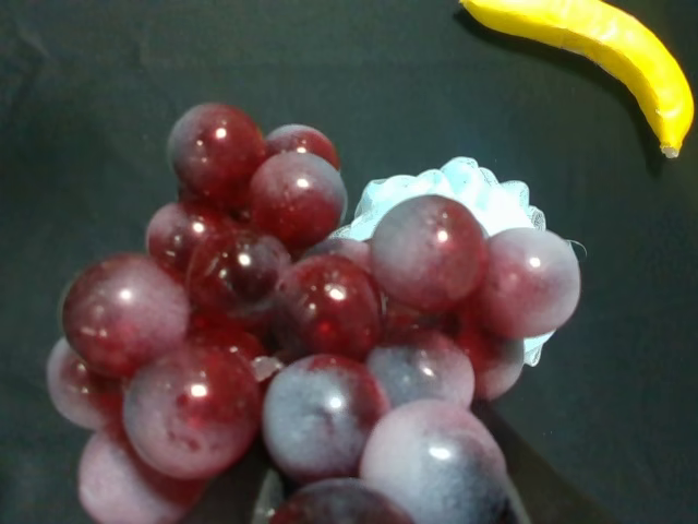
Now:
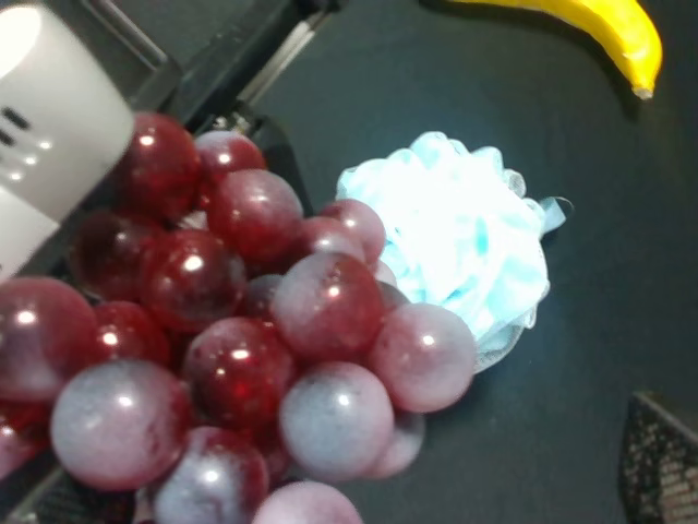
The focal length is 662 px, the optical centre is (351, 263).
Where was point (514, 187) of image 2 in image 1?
[535, 223]
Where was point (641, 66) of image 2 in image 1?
[672, 125]
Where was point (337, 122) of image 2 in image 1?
[368, 134]
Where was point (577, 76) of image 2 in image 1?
[608, 125]
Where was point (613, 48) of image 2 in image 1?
[647, 103]
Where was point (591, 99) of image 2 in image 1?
[618, 149]
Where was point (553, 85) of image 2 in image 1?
[583, 130]
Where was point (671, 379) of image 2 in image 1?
[658, 436]
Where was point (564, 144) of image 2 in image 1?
[586, 189]
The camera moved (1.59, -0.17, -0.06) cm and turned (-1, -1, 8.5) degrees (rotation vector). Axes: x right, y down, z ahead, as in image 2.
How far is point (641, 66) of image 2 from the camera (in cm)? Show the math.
In image 1: (672, 125)
Lens distortion: small
With the camera's turn undone = (672, 125) rotated by (1, 1, -8.5) degrees = (663, 64)
Disparity in x = 663 - 641 = 22 px
Pixels from centre = 663 - 351 = 312 px
Depth = (focal length × move right - pixels from centre × move ahead) / disparity = (662 × 1.59 - 312 × (-0.06)) / 22 = (1052.58 - (-18.72)) / 22 = 1071.3 / 22 = 48.7 cm
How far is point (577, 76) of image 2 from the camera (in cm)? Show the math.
In image 1: (608, 125)
Lens distortion: small
With the camera's turn undone = (608, 125) rotated by (1, 1, -8.5) degrees = (598, 74)
Disparity in x = 598 - 577 = 21 px
Pixels from centre = 598 - 351 = 247 px
Depth = (focal length × move right - pixels from centre × move ahead) / disparity = (662 × 1.59 - 247 × (-0.06)) / 21 = (1052.58 - (-14.82)) / 21 = 1067.4 / 21 = 50.8 cm
